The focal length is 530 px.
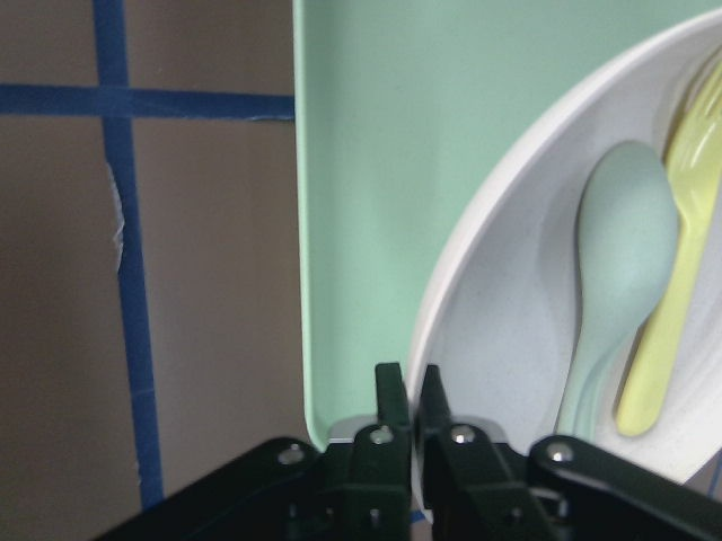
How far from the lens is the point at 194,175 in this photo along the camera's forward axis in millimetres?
205

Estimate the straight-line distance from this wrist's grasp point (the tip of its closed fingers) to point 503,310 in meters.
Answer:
0.041

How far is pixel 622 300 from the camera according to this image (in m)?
0.176

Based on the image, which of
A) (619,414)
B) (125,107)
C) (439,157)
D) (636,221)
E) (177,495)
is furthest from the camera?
(439,157)

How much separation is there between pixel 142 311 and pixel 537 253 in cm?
15.3

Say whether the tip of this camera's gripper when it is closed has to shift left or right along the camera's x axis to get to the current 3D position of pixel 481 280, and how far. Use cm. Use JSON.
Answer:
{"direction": "right", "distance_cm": 2.1}

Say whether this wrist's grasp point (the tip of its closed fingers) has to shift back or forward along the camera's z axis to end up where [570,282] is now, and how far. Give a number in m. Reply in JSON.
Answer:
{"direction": "forward", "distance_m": 0.019}

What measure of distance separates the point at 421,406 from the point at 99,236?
139mm

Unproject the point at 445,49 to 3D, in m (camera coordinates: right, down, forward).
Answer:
(0.033, -0.097, 0.233)

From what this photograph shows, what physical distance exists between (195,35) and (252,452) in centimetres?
15.2

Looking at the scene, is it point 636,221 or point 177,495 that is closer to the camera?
point 177,495

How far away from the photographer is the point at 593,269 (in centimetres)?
17.4

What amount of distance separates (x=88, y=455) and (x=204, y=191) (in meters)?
0.123

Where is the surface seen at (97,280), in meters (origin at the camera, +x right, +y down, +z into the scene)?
(-0.104, 0.004, 0.202)

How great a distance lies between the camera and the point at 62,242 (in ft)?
0.632

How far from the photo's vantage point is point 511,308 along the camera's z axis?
0.551 ft

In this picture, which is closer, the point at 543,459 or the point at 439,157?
the point at 543,459

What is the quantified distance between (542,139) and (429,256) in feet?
0.427

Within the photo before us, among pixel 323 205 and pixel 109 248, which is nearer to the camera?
pixel 109 248

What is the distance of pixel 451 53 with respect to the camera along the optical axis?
235 millimetres

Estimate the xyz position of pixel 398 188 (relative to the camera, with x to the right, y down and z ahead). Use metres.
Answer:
(0.013, -0.037, 0.245)

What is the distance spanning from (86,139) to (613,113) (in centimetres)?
17.4

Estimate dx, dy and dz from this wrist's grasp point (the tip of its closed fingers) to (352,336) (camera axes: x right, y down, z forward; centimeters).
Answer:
(-2.0, -0.6, 9.9)

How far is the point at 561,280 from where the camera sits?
0.175m

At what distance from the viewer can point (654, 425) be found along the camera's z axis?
22.5 cm

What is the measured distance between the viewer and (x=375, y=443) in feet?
0.361

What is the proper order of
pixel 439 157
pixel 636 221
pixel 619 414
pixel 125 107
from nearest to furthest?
pixel 636 221, pixel 125 107, pixel 619 414, pixel 439 157
